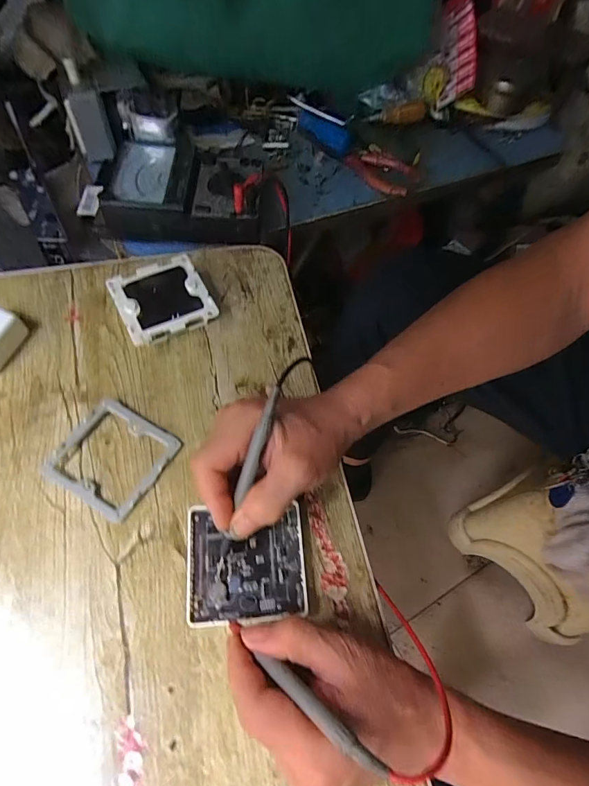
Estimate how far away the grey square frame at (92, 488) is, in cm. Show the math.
Endpoints: (145, 417), (82, 502)
True size ≈ 8.9 cm
Apparent size = √((145 − 82)² + (502 − 417)²) = 106 px
Focal length ≈ 390 px
Depth = focal length × true size ÷ apparent size = 390 × 8.9 ÷ 106 = 32.7 cm
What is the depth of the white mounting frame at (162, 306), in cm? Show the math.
Endpoints: (118, 315), (205, 284)
True size ≈ 8.9 cm
Apparent size = √((205 − 118)² + (315 − 284)²) = 92 px
Depth = focal length × true size ÷ apparent size = 390 × 8.9 ÷ 92 = 37.7 cm
